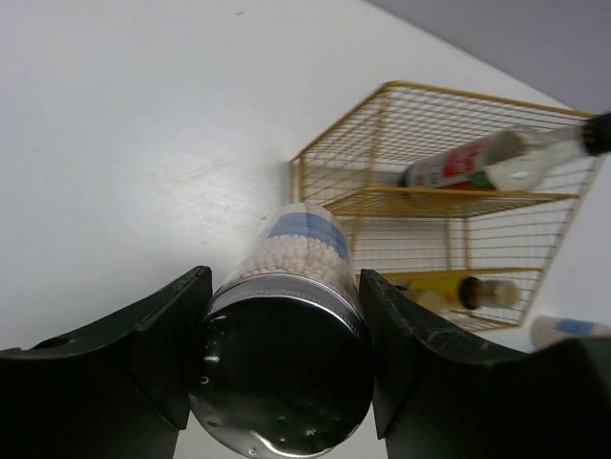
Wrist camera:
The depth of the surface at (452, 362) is 5.8 centimetres.
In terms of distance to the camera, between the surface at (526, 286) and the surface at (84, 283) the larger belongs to the surface at (526, 286).
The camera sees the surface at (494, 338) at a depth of 59.0 centimetres.
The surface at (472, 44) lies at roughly 58.8 centimetres from the camera.
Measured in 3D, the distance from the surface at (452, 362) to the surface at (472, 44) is 66.8 centimetres.
